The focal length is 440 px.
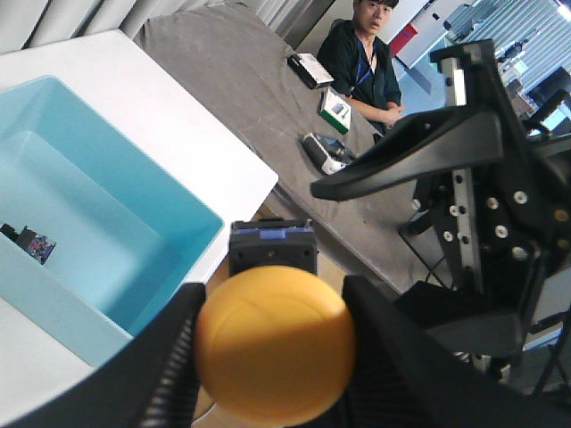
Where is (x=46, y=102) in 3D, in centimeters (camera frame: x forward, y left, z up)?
(62.4, 33.8, 13.1)

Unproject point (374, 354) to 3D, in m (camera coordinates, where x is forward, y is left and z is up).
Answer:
(0.091, -0.018, -0.033)

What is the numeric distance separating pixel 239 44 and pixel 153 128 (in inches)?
24.67

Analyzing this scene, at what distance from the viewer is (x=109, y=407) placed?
67mm

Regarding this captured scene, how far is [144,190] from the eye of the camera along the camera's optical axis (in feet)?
2.162

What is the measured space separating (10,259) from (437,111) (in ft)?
1.440

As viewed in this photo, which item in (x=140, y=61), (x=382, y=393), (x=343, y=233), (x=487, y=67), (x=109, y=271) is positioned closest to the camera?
(x=382, y=393)

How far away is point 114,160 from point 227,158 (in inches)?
12.04

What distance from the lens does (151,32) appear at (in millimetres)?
1063

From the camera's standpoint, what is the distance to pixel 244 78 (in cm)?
122.0

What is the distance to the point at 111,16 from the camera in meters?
0.922

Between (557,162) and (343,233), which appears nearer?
(557,162)

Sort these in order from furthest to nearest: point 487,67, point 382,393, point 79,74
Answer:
point 79,74, point 487,67, point 382,393

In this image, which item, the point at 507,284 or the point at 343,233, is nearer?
the point at 507,284

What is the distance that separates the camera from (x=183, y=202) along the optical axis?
0.653 metres

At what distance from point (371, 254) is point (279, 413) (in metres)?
1.003

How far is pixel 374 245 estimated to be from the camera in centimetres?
110.6

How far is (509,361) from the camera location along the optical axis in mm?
200

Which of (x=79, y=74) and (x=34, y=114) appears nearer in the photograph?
(x=34, y=114)

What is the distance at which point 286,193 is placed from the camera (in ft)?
3.332

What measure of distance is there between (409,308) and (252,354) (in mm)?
122

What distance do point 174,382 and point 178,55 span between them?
3.590 feet

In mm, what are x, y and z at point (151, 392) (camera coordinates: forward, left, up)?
(71, 22, -32)
